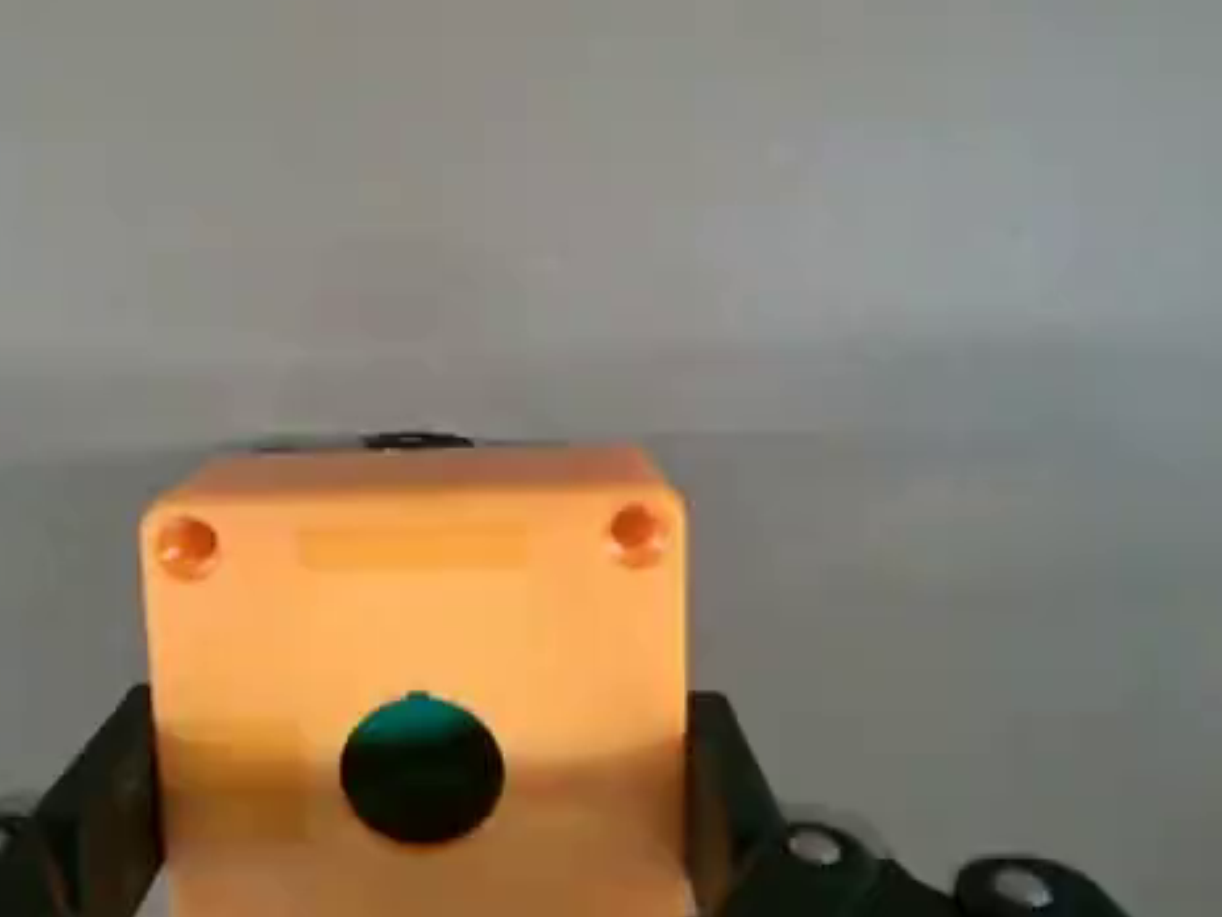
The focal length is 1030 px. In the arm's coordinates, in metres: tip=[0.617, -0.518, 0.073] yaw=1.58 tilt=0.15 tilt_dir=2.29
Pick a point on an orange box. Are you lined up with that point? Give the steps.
Orange box: pixel (330, 591)
Spot straight below the gripper: (435, 720)
Error right in the picture ≈ -0.015 m
Error up in the picture ≈ 0.026 m
Picture right, in the arm's axes = (cos(yaw), sin(yaw)) = (cos(1.58), sin(1.58)) = (-0.009, 1.000)
Picture up, in the arm's axes = (-sin(yaw), cos(yaw)) = (-1.000, -0.009)
Move = error right * picture right + error up * picture up = -0.015 * (-0.009, 1.000) + 0.026 * (-1.000, -0.009) = (-0.026, -0.015) m
Target = tip + move = (0.617, -0.518) + (-0.026, -0.015) = (0.591, -0.533) m
Distance to move = sqrt((-0.026)^2 + (-0.015)^2) = 0.030 m
Lined up (within 0.02 m)? 0.030 >= 0.02, so no
